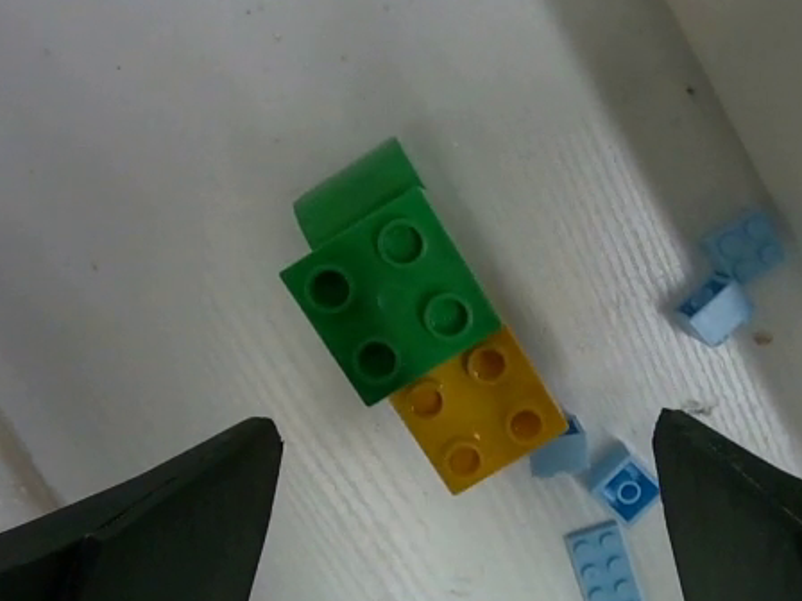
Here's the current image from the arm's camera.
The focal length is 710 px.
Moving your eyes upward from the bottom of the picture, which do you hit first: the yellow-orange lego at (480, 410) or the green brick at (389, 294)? The yellow-orange lego.
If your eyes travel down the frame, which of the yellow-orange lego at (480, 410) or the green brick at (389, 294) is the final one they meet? The yellow-orange lego.
